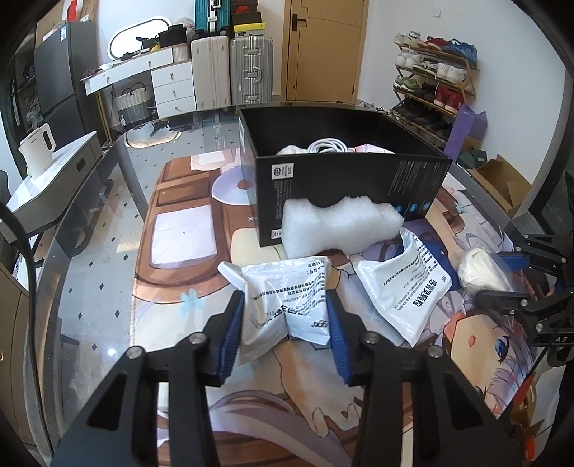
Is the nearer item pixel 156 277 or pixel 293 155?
pixel 293 155

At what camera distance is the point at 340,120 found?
22.1 cm

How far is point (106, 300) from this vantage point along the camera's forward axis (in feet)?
0.416

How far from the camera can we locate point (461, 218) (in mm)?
212

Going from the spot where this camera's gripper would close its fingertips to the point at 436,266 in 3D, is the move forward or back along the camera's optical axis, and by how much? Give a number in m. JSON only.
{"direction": "forward", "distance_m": 0.020}

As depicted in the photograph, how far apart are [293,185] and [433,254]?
5.74 inches

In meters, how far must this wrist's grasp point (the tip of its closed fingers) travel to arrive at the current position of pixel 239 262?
0.046

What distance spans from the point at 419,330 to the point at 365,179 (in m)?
0.109

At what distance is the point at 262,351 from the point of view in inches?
4.27

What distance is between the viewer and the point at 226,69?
4.319 ft

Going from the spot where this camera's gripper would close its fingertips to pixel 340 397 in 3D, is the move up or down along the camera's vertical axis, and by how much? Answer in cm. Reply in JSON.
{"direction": "down", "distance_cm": 5.4}

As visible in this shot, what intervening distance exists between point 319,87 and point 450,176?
2378 mm

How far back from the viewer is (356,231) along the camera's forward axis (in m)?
0.146

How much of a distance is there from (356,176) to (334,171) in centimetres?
1.8

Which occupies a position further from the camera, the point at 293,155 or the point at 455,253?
the point at 455,253

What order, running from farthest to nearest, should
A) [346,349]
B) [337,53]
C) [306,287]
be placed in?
[337,53] → [306,287] → [346,349]

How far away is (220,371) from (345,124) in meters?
0.259

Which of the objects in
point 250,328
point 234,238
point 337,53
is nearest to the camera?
point 250,328

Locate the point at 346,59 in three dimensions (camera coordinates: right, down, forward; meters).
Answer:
(0.679, -2.014, 1.807)

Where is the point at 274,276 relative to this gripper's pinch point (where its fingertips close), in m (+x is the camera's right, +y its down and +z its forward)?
(-0.006, -0.012, 0.002)

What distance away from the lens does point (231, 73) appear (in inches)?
53.61

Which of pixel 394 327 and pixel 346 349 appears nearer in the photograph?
pixel 346 349

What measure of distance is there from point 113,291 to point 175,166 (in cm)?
18.0

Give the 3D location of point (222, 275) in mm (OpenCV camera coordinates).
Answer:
(-44, 26, 149)

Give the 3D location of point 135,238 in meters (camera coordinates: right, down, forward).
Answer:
(-0.139, 0.000, 0.169)

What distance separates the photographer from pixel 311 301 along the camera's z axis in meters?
0.117
